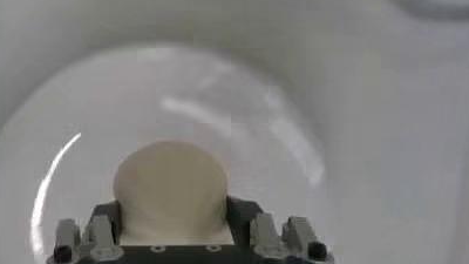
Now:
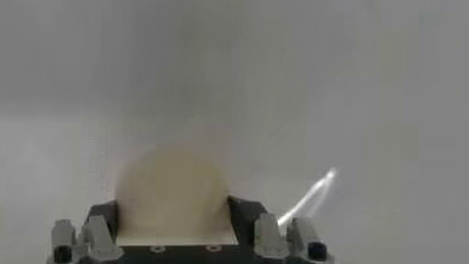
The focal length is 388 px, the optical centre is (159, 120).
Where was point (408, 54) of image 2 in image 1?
[364, 231]
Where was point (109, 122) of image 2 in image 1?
hidden
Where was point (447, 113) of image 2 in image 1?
out of view
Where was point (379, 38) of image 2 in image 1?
[342, 218]
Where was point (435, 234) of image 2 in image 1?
out of view
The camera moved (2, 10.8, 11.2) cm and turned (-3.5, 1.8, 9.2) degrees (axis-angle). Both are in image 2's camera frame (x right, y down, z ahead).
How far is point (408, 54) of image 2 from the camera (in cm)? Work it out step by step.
In image 1: (364, 231)
Lens distortion: small
Without the rotation = (364, 231) rotated by (3.5, -1.8, -9.2) degrees = (359, 172)
Shift in y = 172 - 54 = 118 px
Pixels from centre = 172 - 120 = 52 px
Depth = (focal length * move down - pixels from centre * move ahead) / shift = (388 * 10.8 - 52 * 11.2) / 118 = (4190.4 - 582.4) / 118 = 3608 / 118 = 30.6 cm
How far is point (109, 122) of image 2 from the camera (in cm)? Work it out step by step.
In image 1: hidden, so can't triangulate
Estimated depth ~ 24.9 cm
